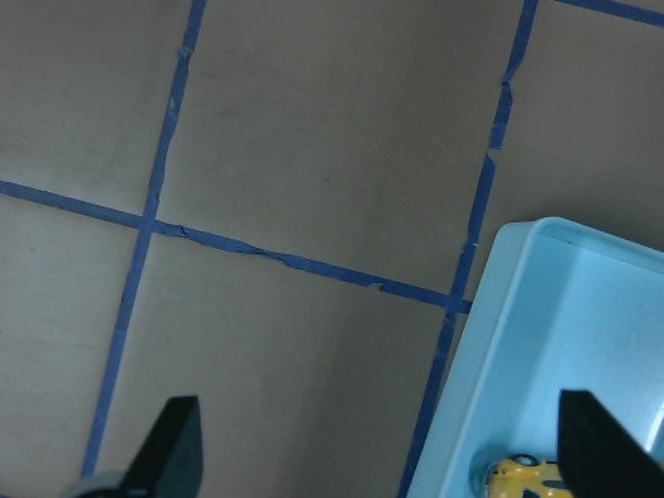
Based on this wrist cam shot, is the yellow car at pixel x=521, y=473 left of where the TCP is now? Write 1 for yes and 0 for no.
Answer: 0
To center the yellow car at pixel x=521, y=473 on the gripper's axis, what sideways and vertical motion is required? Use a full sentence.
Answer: Move the gripper 12.2 cm to the right and 16.2 cm down.
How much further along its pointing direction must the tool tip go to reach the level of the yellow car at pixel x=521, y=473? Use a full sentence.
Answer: The remaining forward travel before the fingers are even with the yellow car at pixel x=521, y=473 is 24.0 cm.
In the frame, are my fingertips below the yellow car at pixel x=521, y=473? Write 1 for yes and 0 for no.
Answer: 0.
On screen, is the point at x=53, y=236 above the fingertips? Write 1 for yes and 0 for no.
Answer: 1.
